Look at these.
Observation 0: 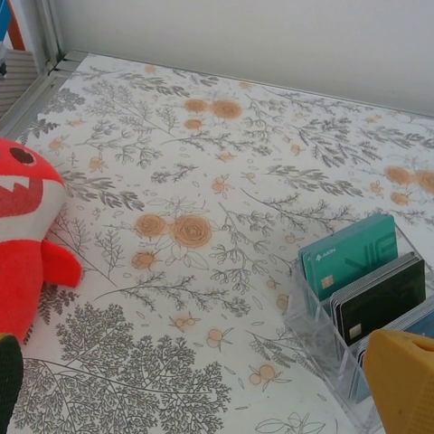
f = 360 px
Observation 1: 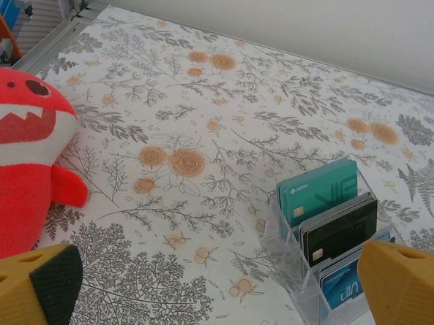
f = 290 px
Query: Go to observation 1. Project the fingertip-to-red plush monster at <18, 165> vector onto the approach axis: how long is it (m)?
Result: 0.130 m ahead.
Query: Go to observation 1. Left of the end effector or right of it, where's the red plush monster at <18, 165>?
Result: For the red plush monster at <18, 165>, it's left.
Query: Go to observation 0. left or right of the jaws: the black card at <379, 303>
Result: Right!
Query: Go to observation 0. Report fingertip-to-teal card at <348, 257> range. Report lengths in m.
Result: roughly 0.215 m
